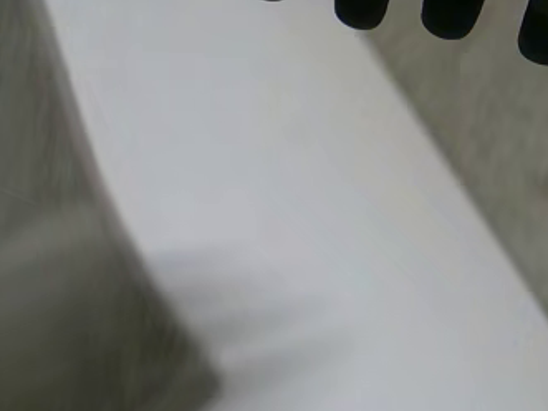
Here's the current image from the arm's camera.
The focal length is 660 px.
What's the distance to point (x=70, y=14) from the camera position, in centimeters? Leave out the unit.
37.7
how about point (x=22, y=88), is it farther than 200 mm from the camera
yes
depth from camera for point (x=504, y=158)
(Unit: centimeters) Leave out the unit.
66.0
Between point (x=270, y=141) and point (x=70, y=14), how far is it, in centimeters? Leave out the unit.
15.0
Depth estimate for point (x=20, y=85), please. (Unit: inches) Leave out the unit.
12.4
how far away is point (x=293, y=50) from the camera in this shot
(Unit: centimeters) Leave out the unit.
57.2
